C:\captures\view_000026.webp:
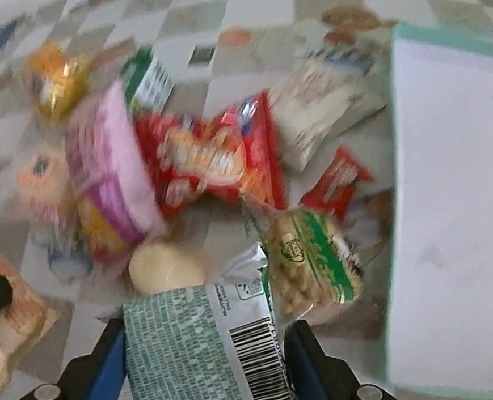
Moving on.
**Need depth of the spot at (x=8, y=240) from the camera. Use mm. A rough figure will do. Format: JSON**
{"answer_mm": 241}

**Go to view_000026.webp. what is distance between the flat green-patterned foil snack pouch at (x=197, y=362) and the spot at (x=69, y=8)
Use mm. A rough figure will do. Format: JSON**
{"answer_mm": 522}

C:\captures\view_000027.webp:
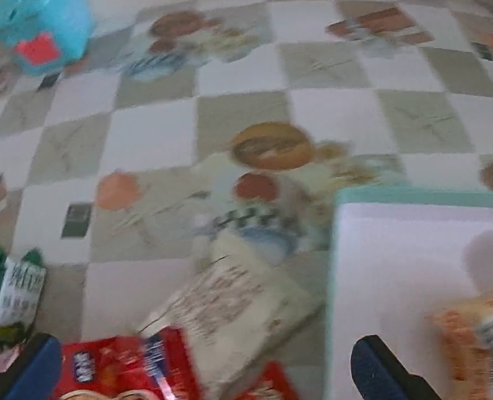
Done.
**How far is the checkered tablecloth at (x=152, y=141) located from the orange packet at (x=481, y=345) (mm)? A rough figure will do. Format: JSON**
{"answer_mm": 229}

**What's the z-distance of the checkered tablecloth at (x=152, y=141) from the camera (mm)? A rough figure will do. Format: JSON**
{"answer_mm": 233}

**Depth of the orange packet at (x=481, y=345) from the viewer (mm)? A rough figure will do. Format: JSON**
{"answer_mm": 120}

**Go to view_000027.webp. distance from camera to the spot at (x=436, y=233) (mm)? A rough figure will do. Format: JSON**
{"answer_mm": 184}

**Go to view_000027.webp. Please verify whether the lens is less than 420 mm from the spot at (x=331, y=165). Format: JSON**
{"answer": true}

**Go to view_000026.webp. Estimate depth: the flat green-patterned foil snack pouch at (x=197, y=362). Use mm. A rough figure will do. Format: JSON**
{"answer_mm": 94}

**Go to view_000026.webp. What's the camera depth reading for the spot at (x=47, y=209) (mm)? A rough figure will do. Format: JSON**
{"answer_mm": 195}

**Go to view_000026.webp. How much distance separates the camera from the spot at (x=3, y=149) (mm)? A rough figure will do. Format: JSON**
{"answer_mm": 297}

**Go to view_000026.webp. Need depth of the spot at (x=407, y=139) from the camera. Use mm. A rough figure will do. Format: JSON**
{"answer_mm": 205}

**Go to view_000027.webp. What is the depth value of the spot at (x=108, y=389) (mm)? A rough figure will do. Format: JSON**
{"answer_mm": 124}

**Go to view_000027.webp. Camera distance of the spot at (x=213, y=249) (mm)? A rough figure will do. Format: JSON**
{"answer_mm": 177}

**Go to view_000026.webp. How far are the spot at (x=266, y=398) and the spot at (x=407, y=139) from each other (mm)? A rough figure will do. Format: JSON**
{"answer_mm": 179}

